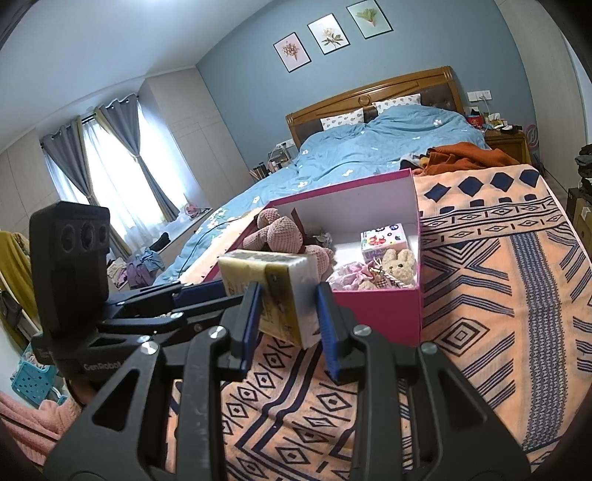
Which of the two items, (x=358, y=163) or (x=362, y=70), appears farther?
(x=362, y=70)

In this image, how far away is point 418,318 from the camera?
165 mm

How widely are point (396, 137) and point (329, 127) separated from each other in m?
0.784

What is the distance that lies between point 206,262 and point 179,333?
1.834 feet

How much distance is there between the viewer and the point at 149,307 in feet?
0.497

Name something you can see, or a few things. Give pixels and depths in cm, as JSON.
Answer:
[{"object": "tissue pack", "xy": [274, 281], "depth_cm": 11.4}, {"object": "box", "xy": [380, 313], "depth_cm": 18.1}, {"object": "small beige bunny", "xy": [398, 263], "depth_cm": 26.6}]

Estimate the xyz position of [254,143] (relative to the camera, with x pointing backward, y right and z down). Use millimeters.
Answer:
(-2696, -410, -1109)

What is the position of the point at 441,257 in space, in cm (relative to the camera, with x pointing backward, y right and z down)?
(-27.3, 22.3, 3.7)

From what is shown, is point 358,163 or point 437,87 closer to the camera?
point 358,163

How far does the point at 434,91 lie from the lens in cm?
130.5

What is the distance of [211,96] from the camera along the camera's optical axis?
8.335 feet

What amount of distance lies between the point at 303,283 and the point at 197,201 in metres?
2.734

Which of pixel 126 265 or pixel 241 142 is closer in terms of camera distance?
pixel 126 265

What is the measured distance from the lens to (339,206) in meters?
0.407

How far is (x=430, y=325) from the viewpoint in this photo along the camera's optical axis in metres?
0.208

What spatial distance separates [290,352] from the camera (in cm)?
27.2

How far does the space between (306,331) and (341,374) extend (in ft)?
0.162

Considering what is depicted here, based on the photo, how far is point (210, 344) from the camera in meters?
0.069
